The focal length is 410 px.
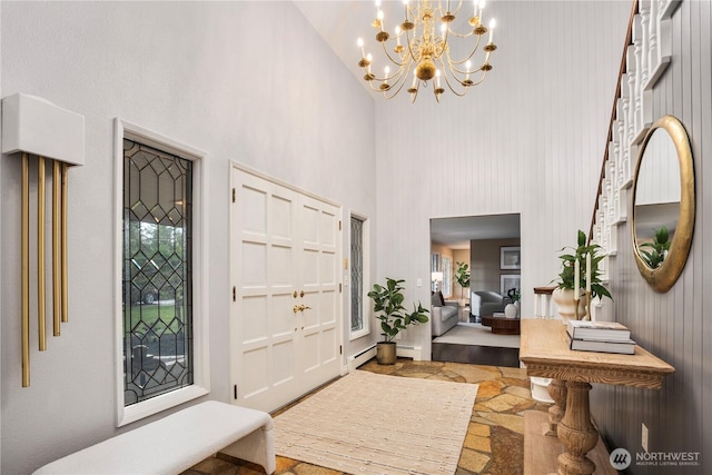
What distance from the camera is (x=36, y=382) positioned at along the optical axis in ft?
5.98

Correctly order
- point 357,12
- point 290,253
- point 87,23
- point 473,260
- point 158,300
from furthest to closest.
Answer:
1. point 473,260
2. point 357,12
3. point 290,253
4. point 158,300
5. point 87,23

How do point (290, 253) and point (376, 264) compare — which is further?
point (376, 264)

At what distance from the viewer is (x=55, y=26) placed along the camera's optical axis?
1.97 meters

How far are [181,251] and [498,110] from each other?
4513mm

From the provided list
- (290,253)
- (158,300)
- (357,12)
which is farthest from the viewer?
(357,12)

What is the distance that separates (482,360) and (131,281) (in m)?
4.66

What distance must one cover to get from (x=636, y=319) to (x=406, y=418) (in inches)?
77.8

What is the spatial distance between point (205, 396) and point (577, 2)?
6025mm

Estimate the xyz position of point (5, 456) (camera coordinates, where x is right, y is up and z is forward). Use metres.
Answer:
(-1.46, -0.91, 1.70)

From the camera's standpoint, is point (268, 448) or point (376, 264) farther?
point (376, 264)

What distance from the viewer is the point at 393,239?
6.05 m

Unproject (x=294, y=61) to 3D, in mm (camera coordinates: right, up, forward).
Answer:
(-619, 1762, 4090)

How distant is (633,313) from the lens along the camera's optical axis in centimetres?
215

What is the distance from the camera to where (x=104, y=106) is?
2.19 m

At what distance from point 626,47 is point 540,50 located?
349cm

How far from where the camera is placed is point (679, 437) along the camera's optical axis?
154 cm

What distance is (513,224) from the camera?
8.28m

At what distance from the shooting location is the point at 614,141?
2.56 m

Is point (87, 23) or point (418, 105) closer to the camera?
point (87, 23)

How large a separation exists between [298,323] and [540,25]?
4.90m

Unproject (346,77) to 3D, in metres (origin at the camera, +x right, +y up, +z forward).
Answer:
(-0.12, 2.08, 5.30)

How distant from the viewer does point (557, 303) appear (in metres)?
2.79
